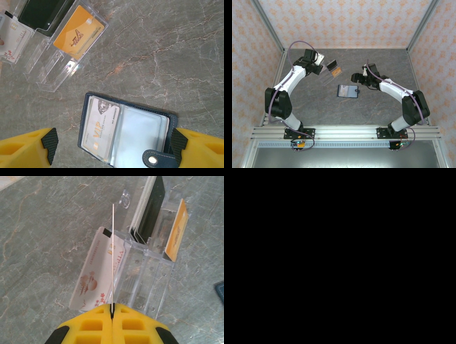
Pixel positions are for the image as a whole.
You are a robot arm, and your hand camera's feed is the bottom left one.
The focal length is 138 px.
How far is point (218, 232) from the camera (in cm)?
23.2
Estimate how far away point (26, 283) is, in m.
0.275
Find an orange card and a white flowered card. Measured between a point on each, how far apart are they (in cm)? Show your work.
Orange card: at (176, 230), depth ≈ 20.9 cm
White flowered card: at (96, 277), depth ≈ 15.4 cm
Offset across the image ≈ 13.4 cm
Depth offset = 20.9 - 15.4 = 5.5 cm
Distance = sqrt(offset across the image^2 + depth offset^2) = sqrt(13.4^2 + 5.5^2) = 14.5 cm
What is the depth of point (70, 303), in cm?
13.9
